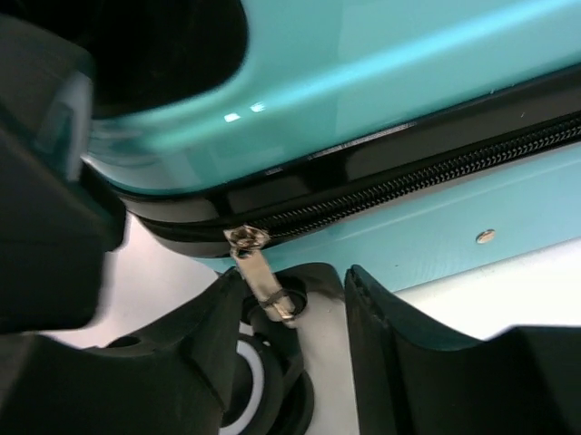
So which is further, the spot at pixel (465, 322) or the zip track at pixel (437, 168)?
The spot at pixel (465, 322).
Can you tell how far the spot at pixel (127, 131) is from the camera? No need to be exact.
About 0.10 metres.
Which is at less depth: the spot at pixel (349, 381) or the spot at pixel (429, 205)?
The spot at pixel (429, 205).
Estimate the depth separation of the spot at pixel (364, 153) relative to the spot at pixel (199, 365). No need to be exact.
About 0.03 metres.
